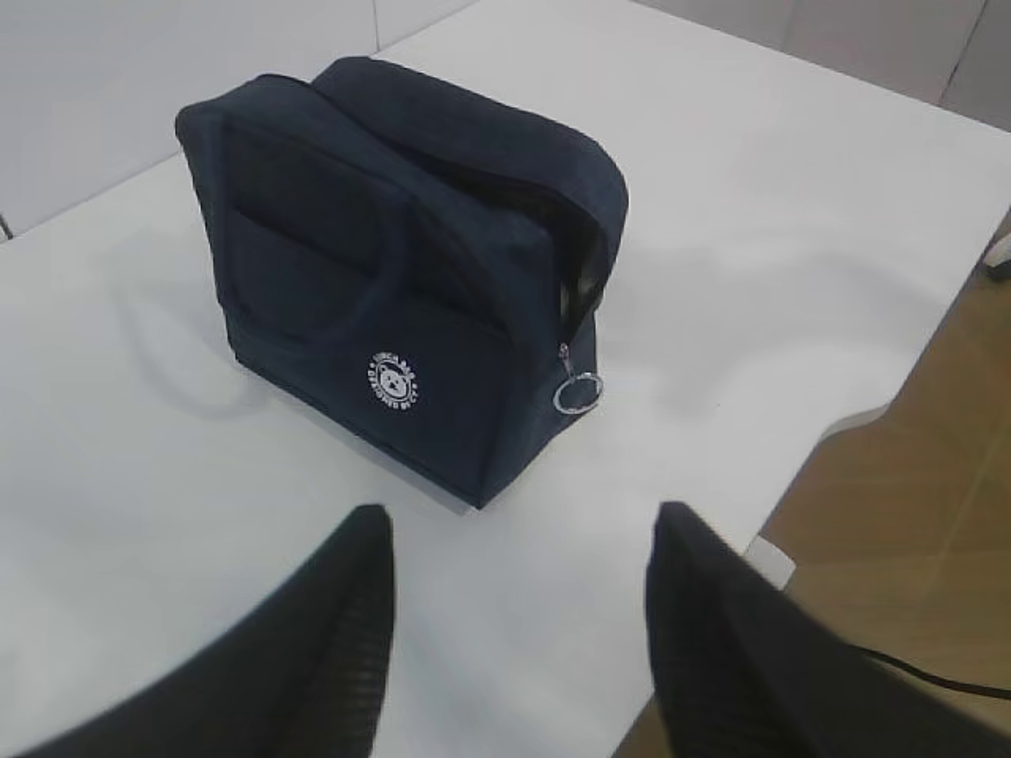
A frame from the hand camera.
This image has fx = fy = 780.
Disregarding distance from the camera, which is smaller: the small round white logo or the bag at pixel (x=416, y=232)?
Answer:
The small round white logo.
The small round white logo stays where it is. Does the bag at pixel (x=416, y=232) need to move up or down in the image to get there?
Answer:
Down.
